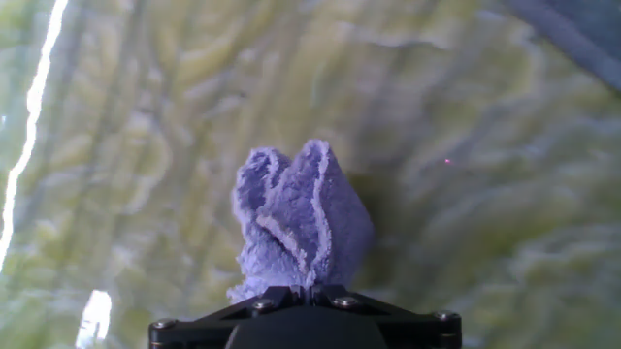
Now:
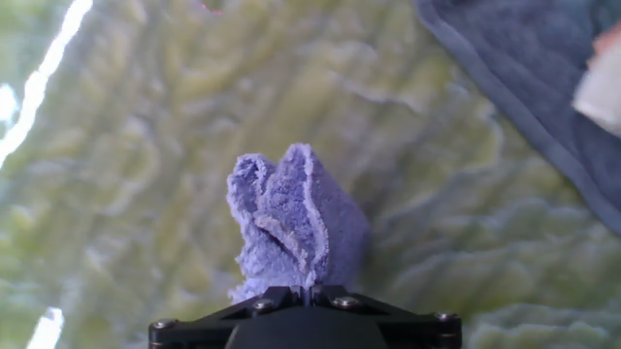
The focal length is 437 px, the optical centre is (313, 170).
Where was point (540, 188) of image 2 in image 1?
[584, 105]
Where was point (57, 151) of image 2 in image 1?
[66, 160]
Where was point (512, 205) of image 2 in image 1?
[555, 129]
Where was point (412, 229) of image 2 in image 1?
[447, 174]
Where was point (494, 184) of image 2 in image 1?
[531, 110]
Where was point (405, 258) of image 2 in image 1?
[443, 205]
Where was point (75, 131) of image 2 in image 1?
[77, 137]
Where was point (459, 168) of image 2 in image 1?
[490, 100]
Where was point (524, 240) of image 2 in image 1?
[571, 165]
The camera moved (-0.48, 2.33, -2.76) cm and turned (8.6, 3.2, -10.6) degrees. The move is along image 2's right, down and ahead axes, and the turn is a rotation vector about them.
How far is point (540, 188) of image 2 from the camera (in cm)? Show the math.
Match in image 1: (584, 105)
Lens distortion: small
Corrected for the turn = (584, 105) rotated by (-8.6, -3.2, 10.6) degrees = (552, 219)
Parallax in y = 219 − 188 = 31 px
Pixels from centre = 219 − 170 = 49 px
Depth = (focal length × move down − pixels from centre × move ahead) / parallax = (437 × 2.33 − 49 × (-2.76)) / 31 = (1018.21 − (-135.24)) / 31 = 1153.45 / 31 = 37.2 cm
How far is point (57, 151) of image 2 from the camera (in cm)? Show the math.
Match in image 1: (66, 160)
Lens distortion: small
Corrected for the turn = (66, 160) rotated by (-8.6, -3.2, 10.6) degrees = (33, 177)
Parallax in y = 177 − 151 = 26 px
Pixels from centre = 177 − 170 = 7 px
Depth = (focal length × move down − pixels from centre × move ahead) / parallax = (437 × 2.33 − 7 × (-2.76)) / 26 = (1018.21 − (-19.32)) / 26 = 1037.53 / 26 = 39.9 cm
